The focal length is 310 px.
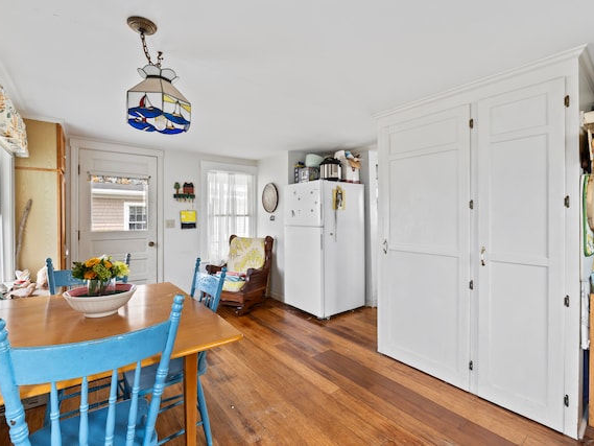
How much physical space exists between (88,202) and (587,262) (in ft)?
15.4

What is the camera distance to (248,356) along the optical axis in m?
2.79

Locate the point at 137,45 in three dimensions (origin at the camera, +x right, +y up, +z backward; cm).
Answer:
(-87, 97, -170)

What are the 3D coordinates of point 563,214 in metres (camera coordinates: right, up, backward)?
(1.55, 0.05, -1.75)

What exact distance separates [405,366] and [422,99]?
220 cm

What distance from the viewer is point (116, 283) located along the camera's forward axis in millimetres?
1762

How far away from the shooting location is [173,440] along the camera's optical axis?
1.78m

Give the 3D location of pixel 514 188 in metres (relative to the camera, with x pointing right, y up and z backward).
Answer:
(1.40, 0.22, -1.95)

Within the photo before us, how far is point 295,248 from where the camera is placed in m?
4.09

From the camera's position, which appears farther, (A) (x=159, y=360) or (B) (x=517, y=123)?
(B) (x=517, y=123)

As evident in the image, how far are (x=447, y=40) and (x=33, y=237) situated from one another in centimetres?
360

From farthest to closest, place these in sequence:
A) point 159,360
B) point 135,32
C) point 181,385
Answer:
1. point 181,385
2. point 135,32
3. point 159,360

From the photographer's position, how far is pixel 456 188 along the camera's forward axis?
225 centimetres

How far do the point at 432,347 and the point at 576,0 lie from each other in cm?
225

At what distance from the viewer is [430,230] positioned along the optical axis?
95.2 inches

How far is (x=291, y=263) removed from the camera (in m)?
4.16

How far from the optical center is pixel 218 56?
1830mm

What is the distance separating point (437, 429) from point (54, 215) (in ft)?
11.6

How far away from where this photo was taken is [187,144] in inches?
158

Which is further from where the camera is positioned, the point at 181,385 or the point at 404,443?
the point at 181,385

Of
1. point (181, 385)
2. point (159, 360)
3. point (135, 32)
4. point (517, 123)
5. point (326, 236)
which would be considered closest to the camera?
point (159, 360)

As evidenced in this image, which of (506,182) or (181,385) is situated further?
(181,385)

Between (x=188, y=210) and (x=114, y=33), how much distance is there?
3.03 m
